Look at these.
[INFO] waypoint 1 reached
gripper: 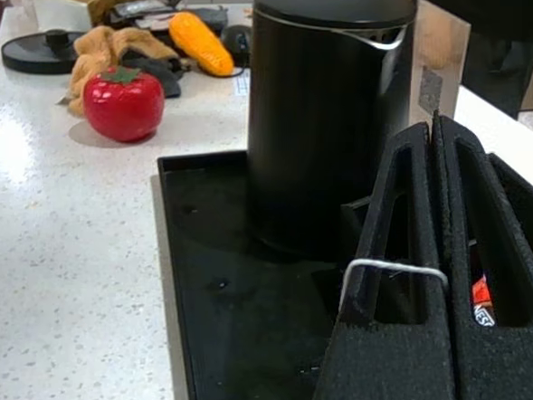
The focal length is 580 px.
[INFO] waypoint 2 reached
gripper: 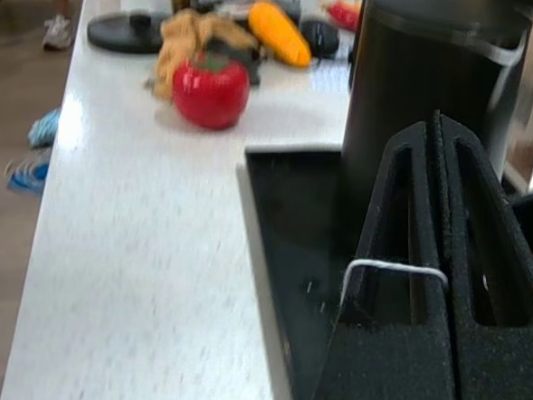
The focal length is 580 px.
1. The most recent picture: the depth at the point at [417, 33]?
Depth: 350mm.
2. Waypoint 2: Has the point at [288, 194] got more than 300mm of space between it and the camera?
yes
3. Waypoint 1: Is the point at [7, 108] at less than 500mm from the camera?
no
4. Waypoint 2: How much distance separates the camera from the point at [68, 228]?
It's about 480mm away.
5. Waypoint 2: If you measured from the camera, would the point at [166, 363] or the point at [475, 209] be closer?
Looks like the point at [475, 209].
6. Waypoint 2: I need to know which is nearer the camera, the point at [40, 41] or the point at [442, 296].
The point at [442, 296] is the nearer one.
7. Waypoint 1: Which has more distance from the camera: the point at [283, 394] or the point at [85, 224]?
The point at [85, 224].
